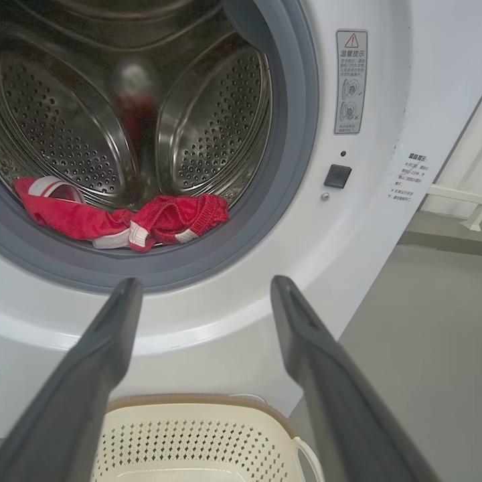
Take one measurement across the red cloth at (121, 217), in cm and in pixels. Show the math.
True size ~ 21.4 cm
Endpoints: (25, 208), (213, 227)
Size in the image = sqrt((213 - 25)**2 + (227 - 208)**2) = 189 px
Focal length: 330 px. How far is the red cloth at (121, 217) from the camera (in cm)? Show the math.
Depth = focal length * true size / size in the image = 330 * 21.4 / 189 = 37.4 cm
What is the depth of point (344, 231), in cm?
35.6
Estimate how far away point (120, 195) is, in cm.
67.9
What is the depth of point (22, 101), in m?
0.586
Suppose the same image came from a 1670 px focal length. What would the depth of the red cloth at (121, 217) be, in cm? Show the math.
Depth = focal length * true size / size in the image = 1670 * 21.4 / 189 = 189.1 cm
